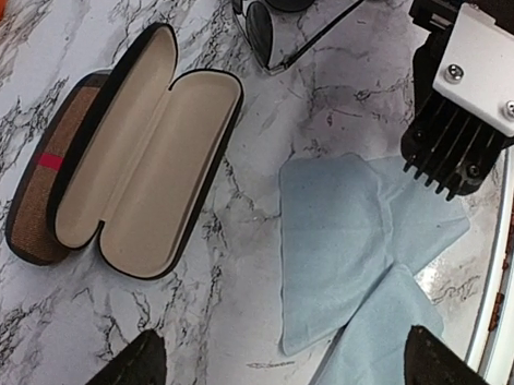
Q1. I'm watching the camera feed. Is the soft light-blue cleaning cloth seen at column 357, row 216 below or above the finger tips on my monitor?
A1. above

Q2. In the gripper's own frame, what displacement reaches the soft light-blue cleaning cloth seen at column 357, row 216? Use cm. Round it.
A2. 5 cm right, 5 cm down and 14 cm forward

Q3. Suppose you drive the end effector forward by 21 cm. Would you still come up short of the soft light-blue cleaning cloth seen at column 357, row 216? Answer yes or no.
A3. no

